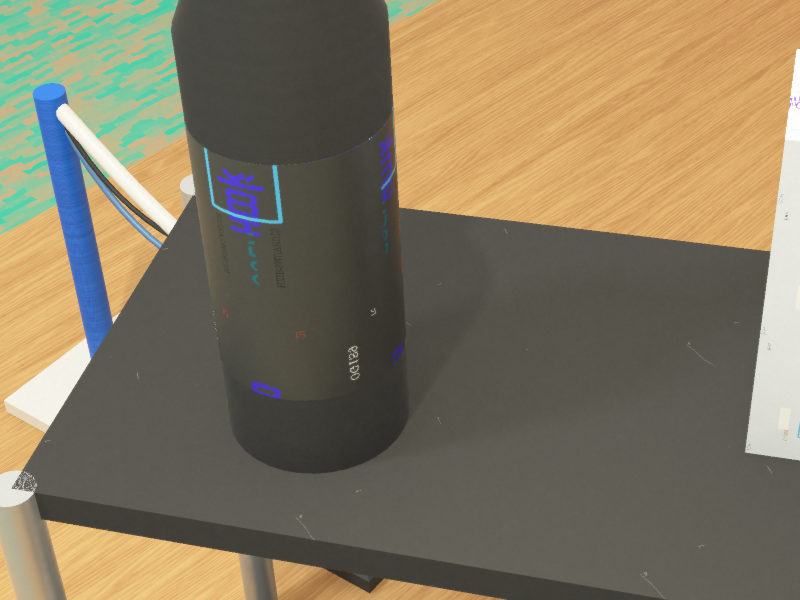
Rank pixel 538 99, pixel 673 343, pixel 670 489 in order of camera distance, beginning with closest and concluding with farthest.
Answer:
1. pixel 670 489
2. pixel 673 343
3. pixel 538 99

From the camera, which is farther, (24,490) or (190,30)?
(24,490)

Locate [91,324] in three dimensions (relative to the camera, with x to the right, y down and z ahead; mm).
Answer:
(-220, 17, 1140)

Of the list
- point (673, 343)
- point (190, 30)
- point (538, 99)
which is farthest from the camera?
point (538, 99)

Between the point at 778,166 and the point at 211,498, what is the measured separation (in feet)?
2.86

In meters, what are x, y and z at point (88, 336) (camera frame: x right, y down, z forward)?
(-0.224, 0.026, 1.150)

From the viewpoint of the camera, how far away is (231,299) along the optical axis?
0.60 m

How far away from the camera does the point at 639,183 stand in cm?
137.4

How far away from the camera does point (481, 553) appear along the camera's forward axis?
0.61 metres

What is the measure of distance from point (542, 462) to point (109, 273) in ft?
2.40

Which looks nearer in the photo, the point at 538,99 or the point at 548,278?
the point at 548,278

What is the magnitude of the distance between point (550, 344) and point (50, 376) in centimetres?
58.7

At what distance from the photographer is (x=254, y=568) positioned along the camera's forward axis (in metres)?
0.98

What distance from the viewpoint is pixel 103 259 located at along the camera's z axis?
1.32 metres

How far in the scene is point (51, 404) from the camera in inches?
45.81

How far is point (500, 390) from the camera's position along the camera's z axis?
67.9cm

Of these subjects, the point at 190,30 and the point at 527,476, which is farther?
the point at 527,476

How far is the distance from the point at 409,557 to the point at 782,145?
2.945 feet

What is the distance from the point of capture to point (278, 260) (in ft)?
1.90

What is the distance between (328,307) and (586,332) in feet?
0.52

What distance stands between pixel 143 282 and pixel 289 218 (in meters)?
0.20

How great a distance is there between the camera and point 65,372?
3.906 feet

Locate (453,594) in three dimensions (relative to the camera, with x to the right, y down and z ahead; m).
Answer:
(0.034, 0.189, 1.027)
